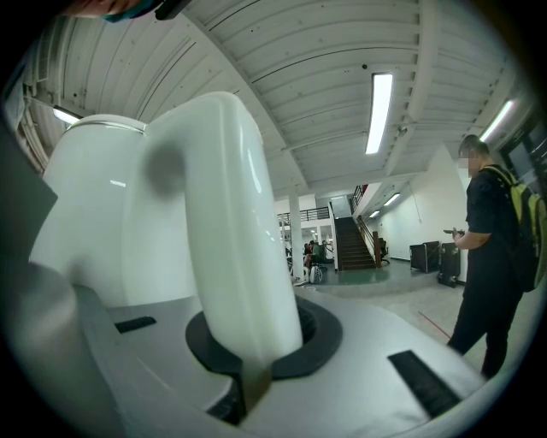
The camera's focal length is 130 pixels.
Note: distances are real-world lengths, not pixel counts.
The estimated distance from the spot at pixel [269, 117] to the spot at pixel [366, 172] is eight feet.
The straight-line distance between the spot at pixel [362, 299] and the spot at pixel [362, 122] is ten feet.
A string stretched from the spot at pixel [320, 141] to the spot at pixel [336, 278] would measure ten feet.
The photo places the spot at pixel [366, 172] at a depth of eight feet.
The spot at pixel [362, 122] is at a depth of four feet.
